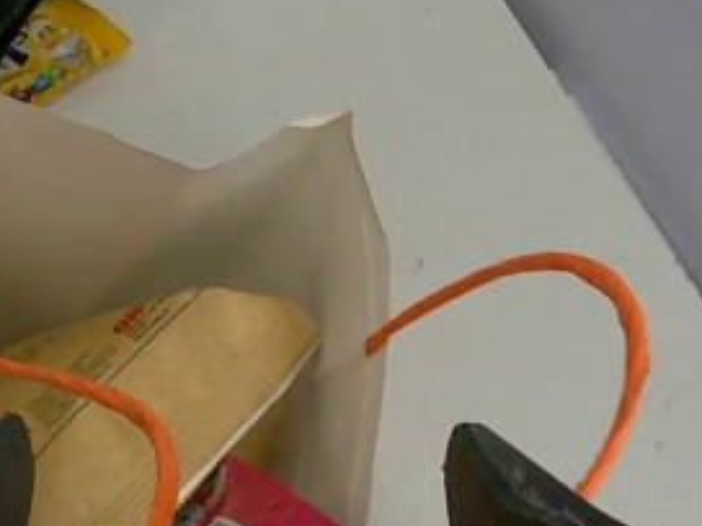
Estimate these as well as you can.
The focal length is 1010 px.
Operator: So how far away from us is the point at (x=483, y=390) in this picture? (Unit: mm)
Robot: Approximately 579 mm
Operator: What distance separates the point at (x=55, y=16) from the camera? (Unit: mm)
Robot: Approximately 562 mm
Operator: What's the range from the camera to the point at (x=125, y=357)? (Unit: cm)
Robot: Approximately 28.2 cm
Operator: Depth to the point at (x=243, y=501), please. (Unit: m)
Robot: Approximately 0.255 m
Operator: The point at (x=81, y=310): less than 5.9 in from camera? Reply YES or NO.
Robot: NO
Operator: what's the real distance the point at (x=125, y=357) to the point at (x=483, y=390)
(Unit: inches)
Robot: Approximately 13.1 in
